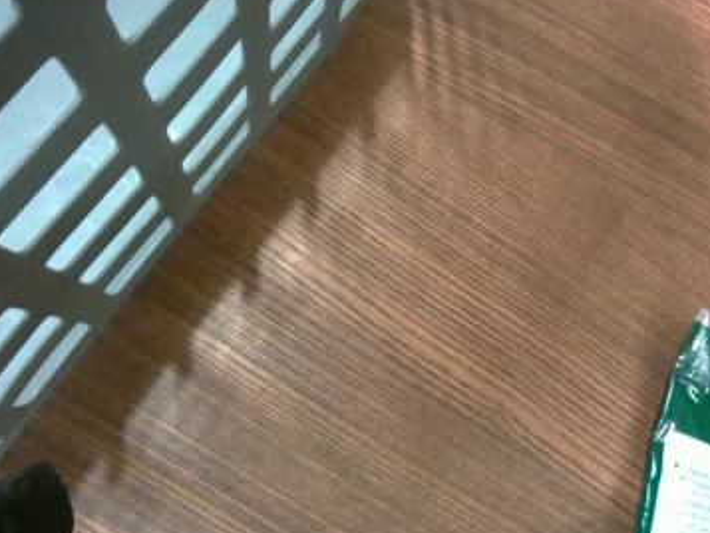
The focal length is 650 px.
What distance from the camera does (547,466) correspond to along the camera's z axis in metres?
0.22

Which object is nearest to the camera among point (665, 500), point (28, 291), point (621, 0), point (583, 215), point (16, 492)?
point (16, 492)

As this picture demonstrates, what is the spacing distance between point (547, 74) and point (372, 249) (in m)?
0.10

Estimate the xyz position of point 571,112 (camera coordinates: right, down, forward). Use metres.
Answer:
(0.087, -0.062, 0.252)

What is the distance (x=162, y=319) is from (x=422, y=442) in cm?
10.0

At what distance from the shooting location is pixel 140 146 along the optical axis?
0.452ft

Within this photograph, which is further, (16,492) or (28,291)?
(28,291)

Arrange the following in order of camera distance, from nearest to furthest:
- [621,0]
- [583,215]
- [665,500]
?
1. [665,500]
2. [583,215]
3. [621,0]

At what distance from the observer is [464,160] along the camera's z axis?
247mm

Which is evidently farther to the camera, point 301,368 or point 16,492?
point 301,368

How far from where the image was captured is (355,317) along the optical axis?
232 millimetres

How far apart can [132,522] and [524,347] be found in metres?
0.14

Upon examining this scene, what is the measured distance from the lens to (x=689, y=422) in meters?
0.22

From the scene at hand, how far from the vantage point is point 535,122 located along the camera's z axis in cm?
25.1

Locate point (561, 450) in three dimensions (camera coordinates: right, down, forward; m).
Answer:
(0.073, 0.065, 0.222)

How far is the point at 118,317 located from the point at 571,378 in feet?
0.53

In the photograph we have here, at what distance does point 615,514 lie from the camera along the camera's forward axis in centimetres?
21.7

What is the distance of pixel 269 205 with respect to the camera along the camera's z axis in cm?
24.1

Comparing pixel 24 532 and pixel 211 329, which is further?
pixel 211 329

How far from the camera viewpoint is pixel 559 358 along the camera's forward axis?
0.23 metres

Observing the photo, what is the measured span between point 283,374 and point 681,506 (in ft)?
0.48

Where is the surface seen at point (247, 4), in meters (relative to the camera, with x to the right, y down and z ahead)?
(-0.022, -0.055, 0.138)

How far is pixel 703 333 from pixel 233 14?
0.20 metres
